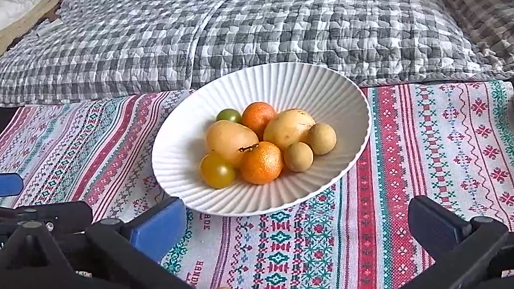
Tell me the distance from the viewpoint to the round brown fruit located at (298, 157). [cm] About 29.3 cm.
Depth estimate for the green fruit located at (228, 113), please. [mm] About 356 mm.
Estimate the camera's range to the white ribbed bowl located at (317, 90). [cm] About 37.4 cm.
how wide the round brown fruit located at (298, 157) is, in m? About 0.024 m.
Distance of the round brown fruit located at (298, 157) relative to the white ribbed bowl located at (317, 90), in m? About 0.104 m.
